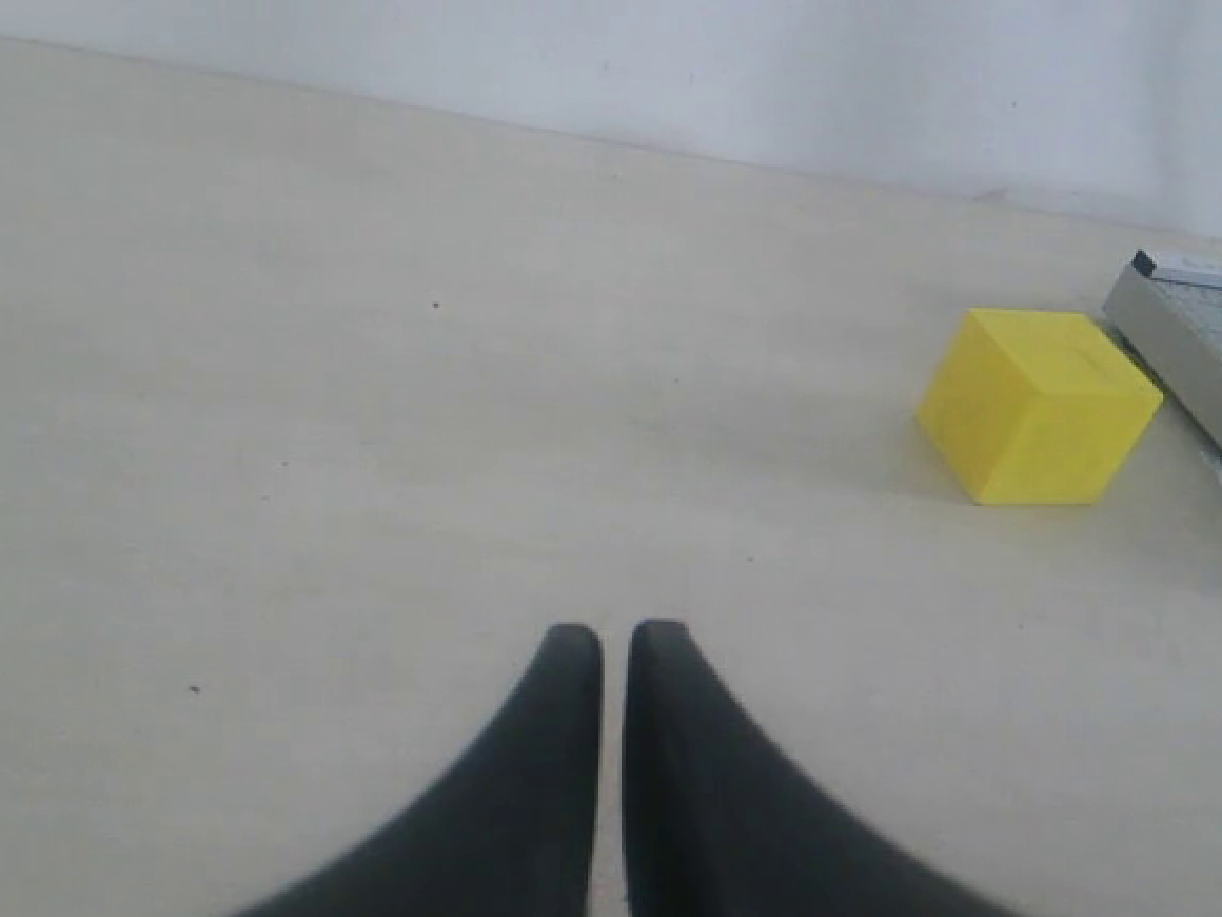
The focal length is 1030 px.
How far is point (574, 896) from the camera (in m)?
0.065
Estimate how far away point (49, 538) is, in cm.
32.6
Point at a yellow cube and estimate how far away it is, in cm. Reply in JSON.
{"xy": [1037, 410], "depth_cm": 41.2}
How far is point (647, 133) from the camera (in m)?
0.684
